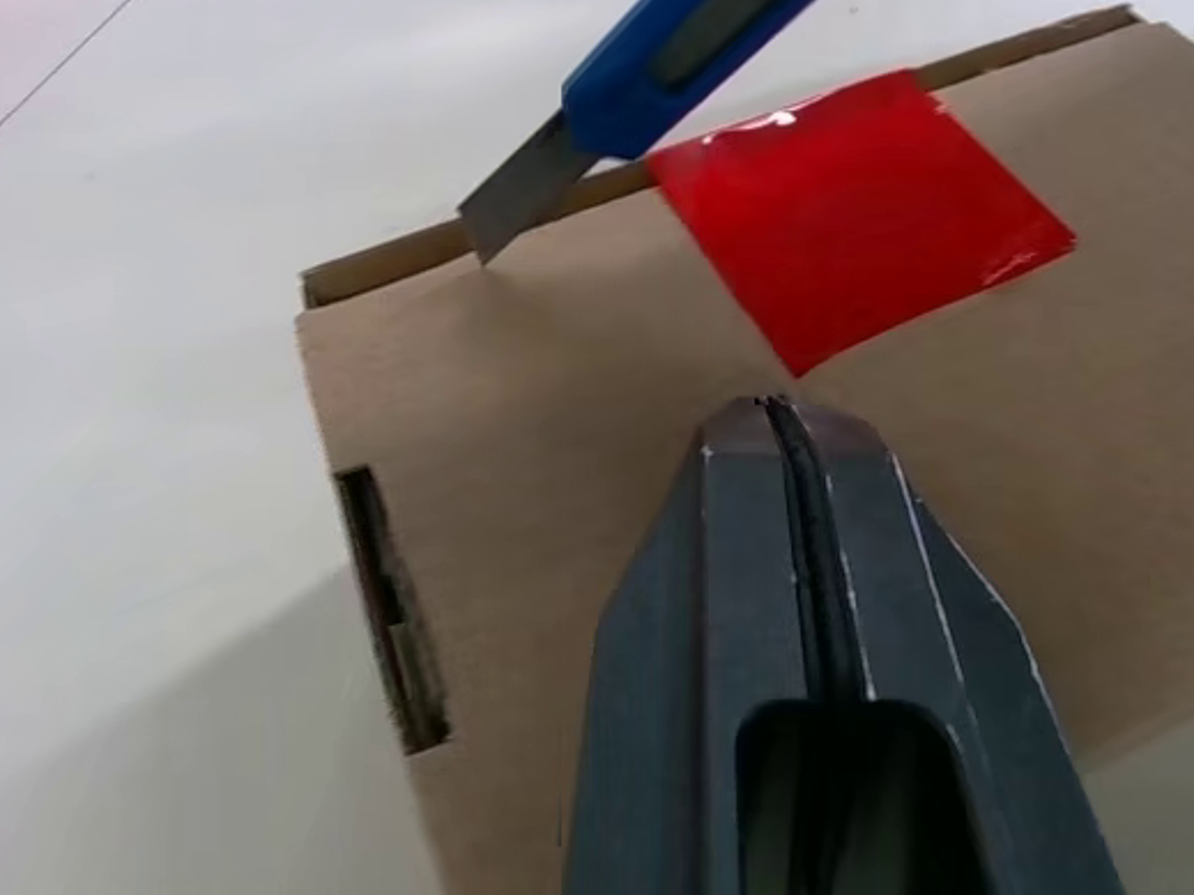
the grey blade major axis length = 0.022 m.
